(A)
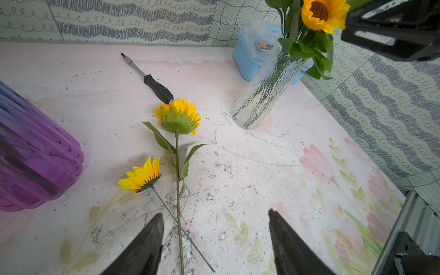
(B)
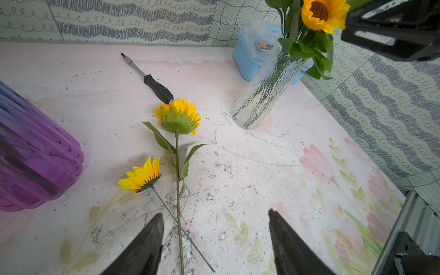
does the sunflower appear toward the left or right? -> right
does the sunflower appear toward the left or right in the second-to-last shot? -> right
